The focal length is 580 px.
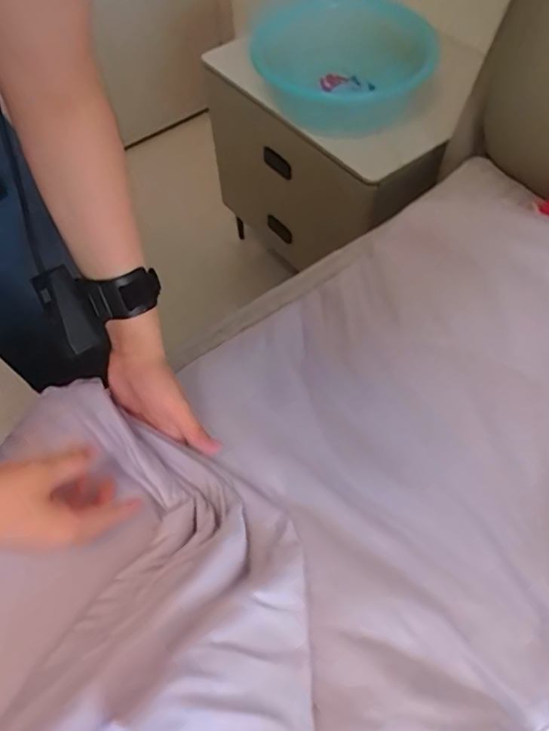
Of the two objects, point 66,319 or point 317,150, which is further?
point 317,150

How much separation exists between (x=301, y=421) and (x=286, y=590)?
160 millimetres

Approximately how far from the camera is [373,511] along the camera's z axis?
1.655 ft

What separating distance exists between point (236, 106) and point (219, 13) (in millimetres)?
686

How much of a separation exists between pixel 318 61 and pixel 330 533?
860 millimetres

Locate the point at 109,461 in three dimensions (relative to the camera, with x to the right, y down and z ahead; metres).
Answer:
(-0.142, 0.083, 0.495)

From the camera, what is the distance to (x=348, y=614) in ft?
1.52

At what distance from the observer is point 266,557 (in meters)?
0.48

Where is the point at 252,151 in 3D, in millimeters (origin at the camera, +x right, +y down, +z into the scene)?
(-43, -416, 1119)

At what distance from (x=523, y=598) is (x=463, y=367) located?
191mm

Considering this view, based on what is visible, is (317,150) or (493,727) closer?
(493,727)

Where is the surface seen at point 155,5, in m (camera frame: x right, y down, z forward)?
(-0.331, -1.004, 1.604)

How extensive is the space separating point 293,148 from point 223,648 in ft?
2.75

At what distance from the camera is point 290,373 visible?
59.5 centimetres

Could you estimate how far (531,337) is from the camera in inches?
19.55

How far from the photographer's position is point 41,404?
519 mm

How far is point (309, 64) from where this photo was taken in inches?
40.15

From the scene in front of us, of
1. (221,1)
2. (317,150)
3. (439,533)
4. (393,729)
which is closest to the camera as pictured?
(393,729)

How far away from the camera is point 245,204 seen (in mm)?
1286

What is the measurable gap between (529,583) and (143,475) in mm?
318

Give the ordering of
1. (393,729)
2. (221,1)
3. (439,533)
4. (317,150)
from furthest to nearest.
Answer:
1. (221,1)
2. (317,150)
3. (439,533)
4. (393,729)

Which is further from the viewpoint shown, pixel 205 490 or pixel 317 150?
pixel 317 150

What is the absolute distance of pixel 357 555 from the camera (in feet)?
1.61
